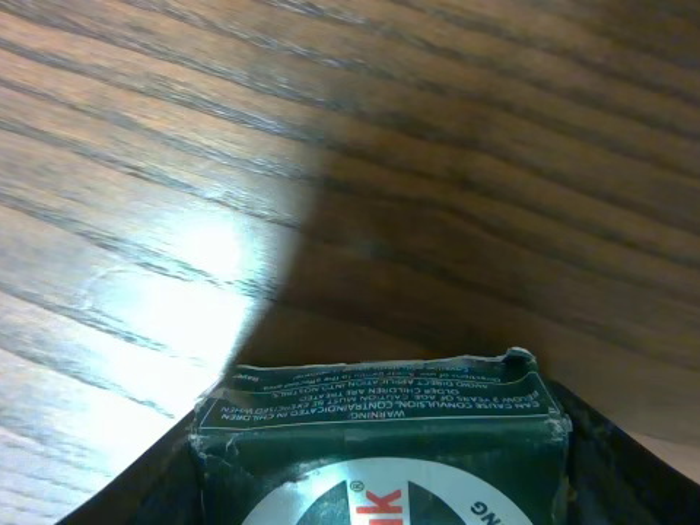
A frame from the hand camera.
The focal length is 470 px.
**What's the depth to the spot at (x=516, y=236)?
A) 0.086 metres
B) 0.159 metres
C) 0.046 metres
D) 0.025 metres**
A

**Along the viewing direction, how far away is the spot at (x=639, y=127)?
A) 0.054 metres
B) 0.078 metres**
B

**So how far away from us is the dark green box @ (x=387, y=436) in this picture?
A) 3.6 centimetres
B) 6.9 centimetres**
B

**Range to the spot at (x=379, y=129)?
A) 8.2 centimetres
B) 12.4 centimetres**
A

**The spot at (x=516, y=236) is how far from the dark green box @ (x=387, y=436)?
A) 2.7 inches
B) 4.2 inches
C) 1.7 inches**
C

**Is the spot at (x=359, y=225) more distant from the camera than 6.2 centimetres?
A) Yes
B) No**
A

